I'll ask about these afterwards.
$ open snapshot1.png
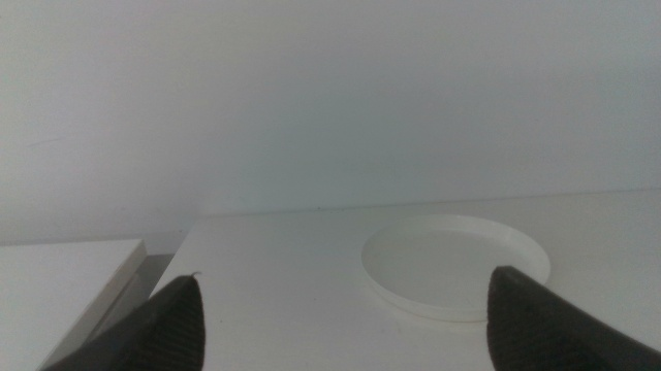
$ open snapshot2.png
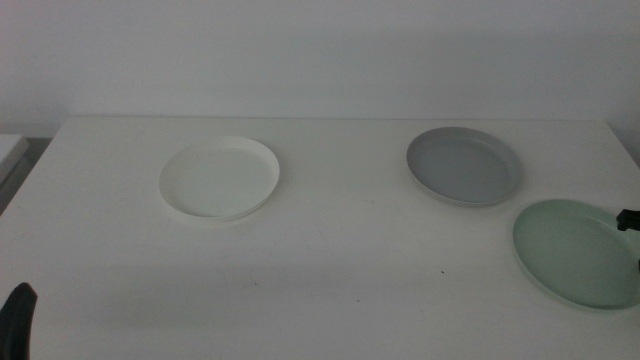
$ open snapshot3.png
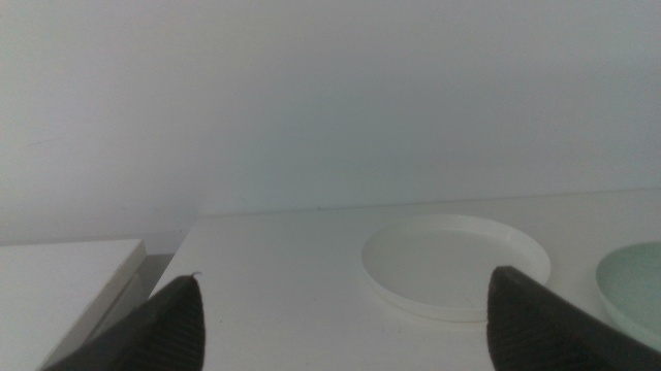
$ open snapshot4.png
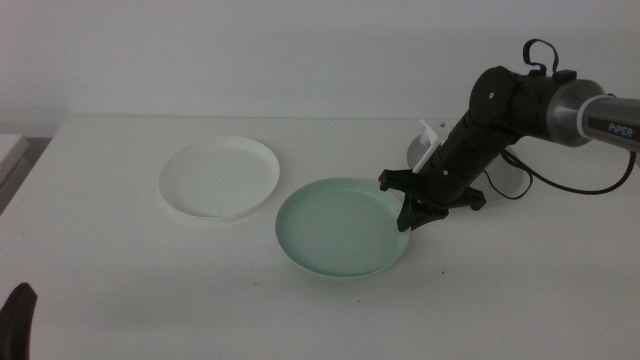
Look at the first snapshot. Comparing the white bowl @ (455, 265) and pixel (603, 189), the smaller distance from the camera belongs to the white bowl @ (455, 265).
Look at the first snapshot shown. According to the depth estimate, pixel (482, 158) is 629 millimeters from the camera.
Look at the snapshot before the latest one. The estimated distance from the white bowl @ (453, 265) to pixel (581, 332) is 415 millimeters.
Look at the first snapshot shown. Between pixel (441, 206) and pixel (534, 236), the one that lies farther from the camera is pixel (441, 206).
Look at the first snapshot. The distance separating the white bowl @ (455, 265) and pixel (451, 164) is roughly 186 millimeters.
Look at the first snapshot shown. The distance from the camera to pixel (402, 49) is 577 millimeters.
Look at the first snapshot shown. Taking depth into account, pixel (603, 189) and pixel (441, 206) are 225 millimeters apart.
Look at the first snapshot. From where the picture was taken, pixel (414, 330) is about 399 millimeters away.
